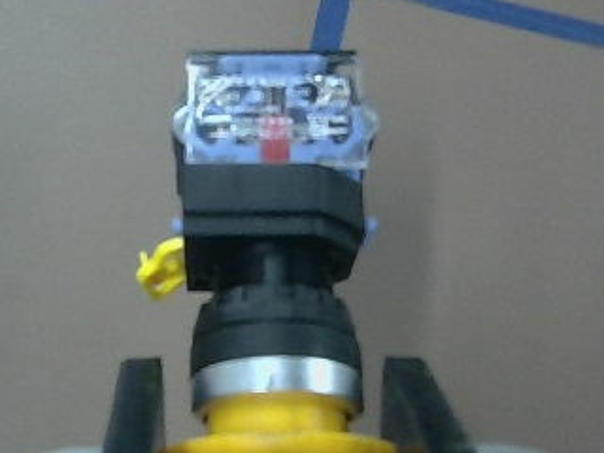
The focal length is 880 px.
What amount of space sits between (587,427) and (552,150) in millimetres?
85

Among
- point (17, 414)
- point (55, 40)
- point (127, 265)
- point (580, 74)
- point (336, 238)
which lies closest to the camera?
point (336, 238)

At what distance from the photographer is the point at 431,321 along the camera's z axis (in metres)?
0.255

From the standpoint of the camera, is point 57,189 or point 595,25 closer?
point 57,189

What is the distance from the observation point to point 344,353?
14.3 centimetres

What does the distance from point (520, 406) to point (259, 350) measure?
0.434ft

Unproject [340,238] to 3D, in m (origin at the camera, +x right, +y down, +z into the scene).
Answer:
(0.006, 0.002, 0.151)

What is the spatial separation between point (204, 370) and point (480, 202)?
149 millimetres

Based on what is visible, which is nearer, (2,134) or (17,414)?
(17,414)

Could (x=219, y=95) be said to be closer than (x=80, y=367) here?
Yes

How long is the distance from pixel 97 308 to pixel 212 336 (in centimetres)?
9.9

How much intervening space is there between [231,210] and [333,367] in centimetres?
3.1

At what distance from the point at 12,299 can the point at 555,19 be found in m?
0.199

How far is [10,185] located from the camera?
0.798 feet

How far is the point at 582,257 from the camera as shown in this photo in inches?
10.72

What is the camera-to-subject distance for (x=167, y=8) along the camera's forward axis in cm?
27.5

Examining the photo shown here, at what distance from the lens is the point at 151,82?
0.265 metres

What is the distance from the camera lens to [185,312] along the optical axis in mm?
241

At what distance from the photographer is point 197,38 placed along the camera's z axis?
10.76 inches

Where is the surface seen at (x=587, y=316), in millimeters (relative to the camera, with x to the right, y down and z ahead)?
(82, 26, 265)

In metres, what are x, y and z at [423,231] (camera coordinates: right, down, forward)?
(0.035, 0.001, 0.265)

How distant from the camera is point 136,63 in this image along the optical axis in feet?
0.873

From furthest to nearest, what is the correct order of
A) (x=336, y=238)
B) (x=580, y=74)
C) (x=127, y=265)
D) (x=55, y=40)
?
(x=580, y=74) > (x=55, y=40) > (x=127, y=265) > (x=336, y=238)
